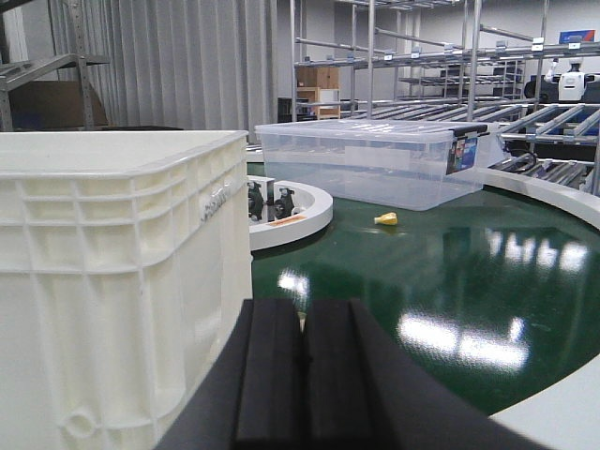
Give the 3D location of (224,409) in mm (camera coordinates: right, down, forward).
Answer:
(-12, 33, 80)

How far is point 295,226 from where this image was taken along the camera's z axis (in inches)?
34.39

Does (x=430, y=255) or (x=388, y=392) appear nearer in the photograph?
(x=388, y=392)

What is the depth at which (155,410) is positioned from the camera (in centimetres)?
27.1

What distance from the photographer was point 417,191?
3.644 feet

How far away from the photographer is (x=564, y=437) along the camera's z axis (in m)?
0.339

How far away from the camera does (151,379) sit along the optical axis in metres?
0.267

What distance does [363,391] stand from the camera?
8.6 cm

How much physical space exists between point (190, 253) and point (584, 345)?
43.5cm

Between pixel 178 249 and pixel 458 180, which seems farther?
pixel 458 180

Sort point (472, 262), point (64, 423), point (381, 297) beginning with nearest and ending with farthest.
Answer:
point (64, 423), point (381, 297), point (472, 262)

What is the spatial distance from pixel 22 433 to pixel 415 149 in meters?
0.974

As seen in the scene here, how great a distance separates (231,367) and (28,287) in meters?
0.203

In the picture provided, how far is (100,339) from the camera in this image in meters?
0.254

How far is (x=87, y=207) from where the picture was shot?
234 millimetres

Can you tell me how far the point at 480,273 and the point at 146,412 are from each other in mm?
558

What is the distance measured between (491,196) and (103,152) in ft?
3.286

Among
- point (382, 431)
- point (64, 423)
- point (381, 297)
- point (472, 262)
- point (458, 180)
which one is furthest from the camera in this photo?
point (458, 180)

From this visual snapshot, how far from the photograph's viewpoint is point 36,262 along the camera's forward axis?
243 mm

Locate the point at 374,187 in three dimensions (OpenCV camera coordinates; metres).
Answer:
(0.196, -0.062, 1.195)

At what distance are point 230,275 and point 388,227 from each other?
539mm

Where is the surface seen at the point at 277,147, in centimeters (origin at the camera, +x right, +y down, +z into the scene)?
(-6.1, -19.6, 141.8)
